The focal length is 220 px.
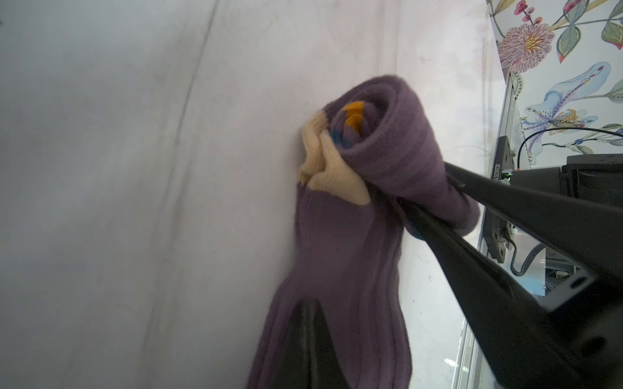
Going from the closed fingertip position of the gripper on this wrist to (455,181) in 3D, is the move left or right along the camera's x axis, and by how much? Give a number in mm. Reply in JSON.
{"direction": "right", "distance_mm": 67}

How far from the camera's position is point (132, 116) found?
66mm

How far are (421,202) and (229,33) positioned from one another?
10.6 centimetres

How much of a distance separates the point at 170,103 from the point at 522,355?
136 mm

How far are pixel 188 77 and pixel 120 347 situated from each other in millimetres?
81

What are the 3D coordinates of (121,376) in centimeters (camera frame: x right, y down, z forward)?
(-5.3, 5.0, 6.2)

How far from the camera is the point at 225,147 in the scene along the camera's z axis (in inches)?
3.27

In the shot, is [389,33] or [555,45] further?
[555,45]

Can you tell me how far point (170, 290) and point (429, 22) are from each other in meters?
0.286

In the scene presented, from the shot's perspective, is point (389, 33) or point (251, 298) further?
point (389, 33)

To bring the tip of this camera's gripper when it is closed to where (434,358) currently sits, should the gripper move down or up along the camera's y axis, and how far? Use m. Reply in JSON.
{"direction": "down", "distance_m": 0.080}

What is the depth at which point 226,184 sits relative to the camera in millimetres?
83

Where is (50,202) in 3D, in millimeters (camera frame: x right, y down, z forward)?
(-66, 3, 55)

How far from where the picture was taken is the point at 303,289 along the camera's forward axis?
0.320 ft

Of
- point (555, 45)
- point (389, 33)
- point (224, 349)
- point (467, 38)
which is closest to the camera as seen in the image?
point (224, 349)

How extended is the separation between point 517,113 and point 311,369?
678 millimetres

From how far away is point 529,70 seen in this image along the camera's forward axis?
1.522ft

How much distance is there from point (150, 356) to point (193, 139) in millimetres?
65

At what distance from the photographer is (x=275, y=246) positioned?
95mm

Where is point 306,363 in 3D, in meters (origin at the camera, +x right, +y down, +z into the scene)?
(-0.001, 0.047, 0.064)

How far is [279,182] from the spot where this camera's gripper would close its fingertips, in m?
0.055

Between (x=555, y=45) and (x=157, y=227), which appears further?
(x=555, y=45)

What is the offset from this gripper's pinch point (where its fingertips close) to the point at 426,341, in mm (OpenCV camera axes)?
(94, 63, 79)

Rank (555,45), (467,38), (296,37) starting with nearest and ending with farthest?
(296,37) < (467,38) < (555,45)

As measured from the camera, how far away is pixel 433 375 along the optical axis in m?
0.178

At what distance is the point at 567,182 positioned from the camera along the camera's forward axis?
273 millimetres

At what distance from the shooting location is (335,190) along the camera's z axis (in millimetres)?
101
